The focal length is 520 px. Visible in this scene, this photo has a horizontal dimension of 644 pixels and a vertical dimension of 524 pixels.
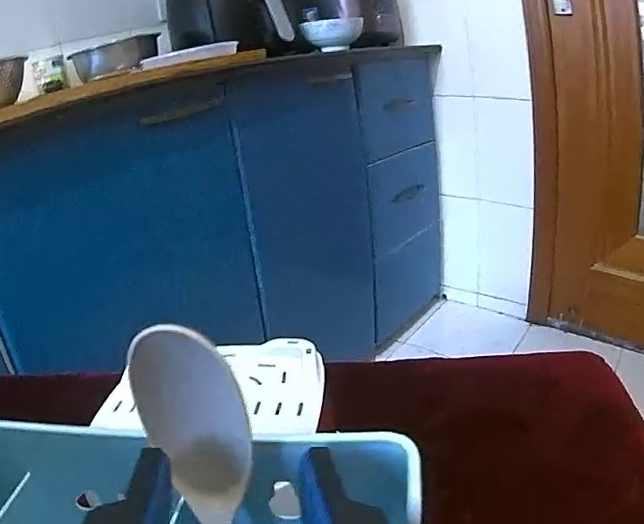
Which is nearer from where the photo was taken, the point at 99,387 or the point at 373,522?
the point at 373,522

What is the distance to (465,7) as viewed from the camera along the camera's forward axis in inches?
49.73

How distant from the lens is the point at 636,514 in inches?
9.13

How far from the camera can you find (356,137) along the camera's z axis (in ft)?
3.749

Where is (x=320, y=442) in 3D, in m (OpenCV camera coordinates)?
(0.000, 0.046, 0.126)

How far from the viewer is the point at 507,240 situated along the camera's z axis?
1.470m

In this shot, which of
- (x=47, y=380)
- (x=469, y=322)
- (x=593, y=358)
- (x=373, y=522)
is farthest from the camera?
(x=469, y=322)

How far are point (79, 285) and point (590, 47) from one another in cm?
125.4

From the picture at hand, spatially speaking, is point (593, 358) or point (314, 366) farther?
point (593, 358)

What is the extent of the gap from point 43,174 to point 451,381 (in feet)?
1.794

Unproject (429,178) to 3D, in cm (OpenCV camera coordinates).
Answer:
(31.2, -24.2, 146.1)

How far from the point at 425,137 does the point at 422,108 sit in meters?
0.082

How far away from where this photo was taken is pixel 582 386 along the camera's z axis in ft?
1.132

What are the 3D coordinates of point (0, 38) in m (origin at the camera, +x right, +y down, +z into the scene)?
(-0.682, -0.532, 0.918)

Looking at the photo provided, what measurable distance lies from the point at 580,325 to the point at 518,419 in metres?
1.242

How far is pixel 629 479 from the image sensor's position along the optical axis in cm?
25.7

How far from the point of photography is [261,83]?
2.905 ft

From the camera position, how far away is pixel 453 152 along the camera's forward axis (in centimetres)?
146.8

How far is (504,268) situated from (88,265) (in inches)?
47.91

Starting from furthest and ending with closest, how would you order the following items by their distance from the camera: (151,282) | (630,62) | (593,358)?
(630,62)
(151,282)
(593,358)

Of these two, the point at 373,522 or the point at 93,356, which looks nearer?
the point at 373,522

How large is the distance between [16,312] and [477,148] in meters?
1.247

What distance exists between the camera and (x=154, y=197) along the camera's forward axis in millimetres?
745
